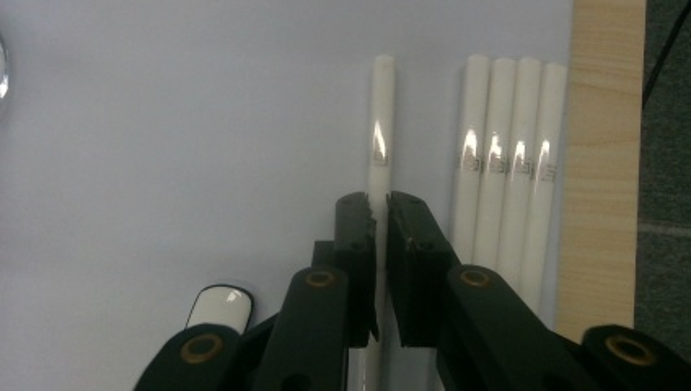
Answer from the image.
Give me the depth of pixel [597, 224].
Approximately 131 mm
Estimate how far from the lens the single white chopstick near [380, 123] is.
Approximately 116 mm
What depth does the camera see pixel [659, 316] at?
Approximately 755 mm
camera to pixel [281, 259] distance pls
Approximately 114 mm
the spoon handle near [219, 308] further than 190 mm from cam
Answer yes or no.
No
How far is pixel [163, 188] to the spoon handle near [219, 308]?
Approximately 44 mm
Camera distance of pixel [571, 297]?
Approximately 129 mm
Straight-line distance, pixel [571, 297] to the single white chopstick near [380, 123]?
Approximately 95 mm
